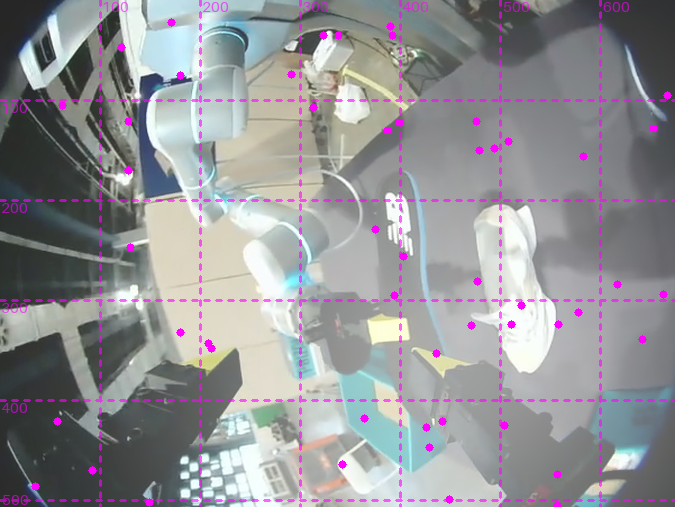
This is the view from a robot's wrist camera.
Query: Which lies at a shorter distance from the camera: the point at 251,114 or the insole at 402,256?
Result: The insole at 402,256.
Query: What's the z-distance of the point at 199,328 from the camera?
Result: 1.912 m.
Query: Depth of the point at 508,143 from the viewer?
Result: 0.306 m.
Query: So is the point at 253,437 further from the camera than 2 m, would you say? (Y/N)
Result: Y.
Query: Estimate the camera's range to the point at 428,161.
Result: 0.482 m.
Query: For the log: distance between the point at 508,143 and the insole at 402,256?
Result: 0.330 m.
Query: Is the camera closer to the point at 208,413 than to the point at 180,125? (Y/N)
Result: Y.
